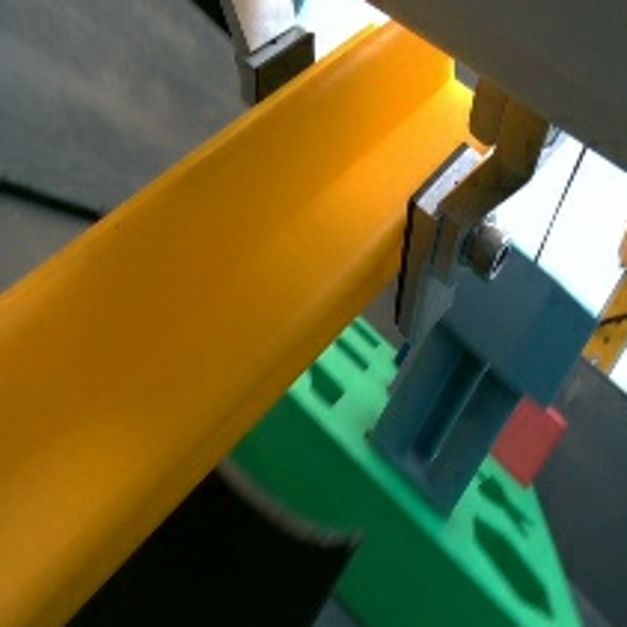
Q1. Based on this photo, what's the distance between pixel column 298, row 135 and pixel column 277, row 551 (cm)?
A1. 8.2 centimetres

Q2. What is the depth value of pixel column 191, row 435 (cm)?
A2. 9.8 centimetres

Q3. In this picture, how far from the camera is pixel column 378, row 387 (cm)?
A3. 31.4 centimetres

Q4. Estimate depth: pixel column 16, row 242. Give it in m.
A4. 0.272 metres

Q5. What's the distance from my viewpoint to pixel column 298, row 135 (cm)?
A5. 12.3 centimetres

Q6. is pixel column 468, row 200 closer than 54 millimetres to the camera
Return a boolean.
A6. false

